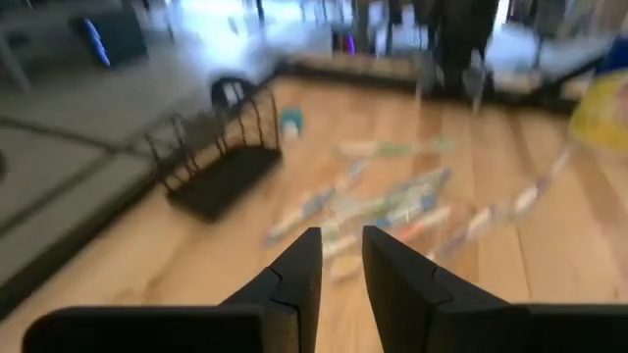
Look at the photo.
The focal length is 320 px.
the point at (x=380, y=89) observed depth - 664 millimetres
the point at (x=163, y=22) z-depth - 4053 millimetres
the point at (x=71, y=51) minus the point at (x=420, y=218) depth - 2655 millimetres
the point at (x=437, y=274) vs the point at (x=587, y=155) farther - The point at (x=587, y=155)
